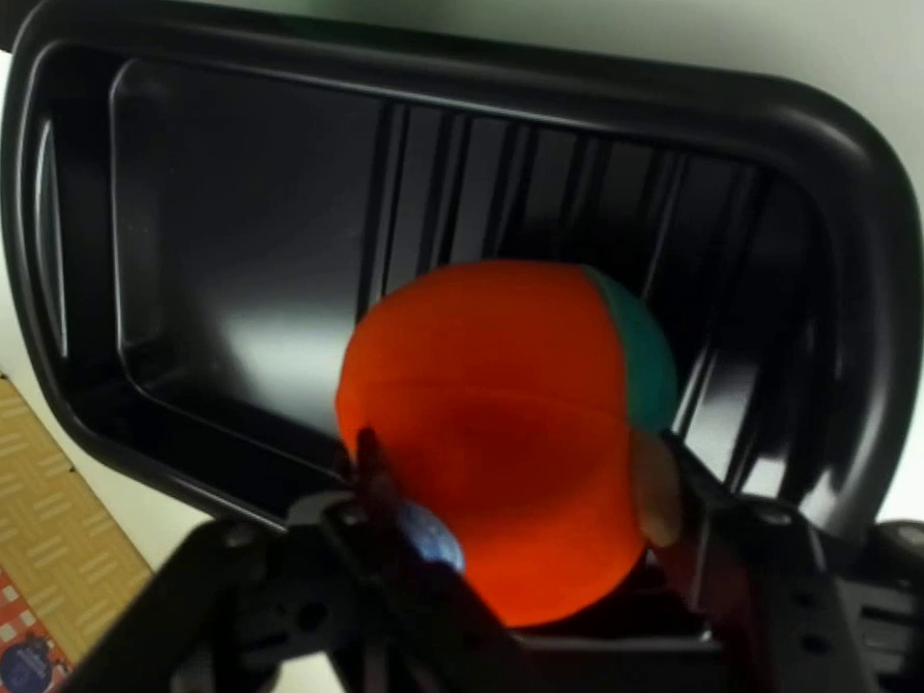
**Question:** Width of the orange plush toy at (491, 352) greater than 100 mm? Yes or no?
**Answer:** No.

**Question:** What is the depth value of the orange plush toy at (491, 352) (millimeters)? No need to be exact. Number only.
**Answer:** 145

**Question:** Can you estimate how far the orange plush toy at (491, 352) is from the black dish at (261, 198) (millimeters)? No need to be exact. Number only.
**Answer:** 116

